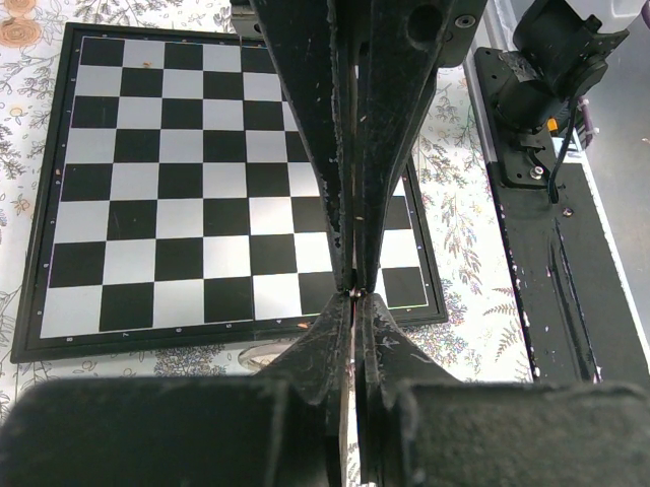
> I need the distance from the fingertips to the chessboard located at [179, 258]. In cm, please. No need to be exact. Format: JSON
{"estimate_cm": 24}
